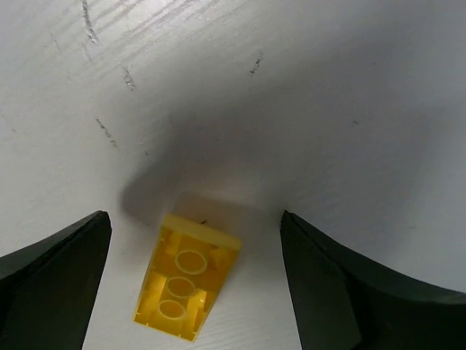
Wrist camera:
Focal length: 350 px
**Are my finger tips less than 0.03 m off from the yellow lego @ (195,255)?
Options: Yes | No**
Yes

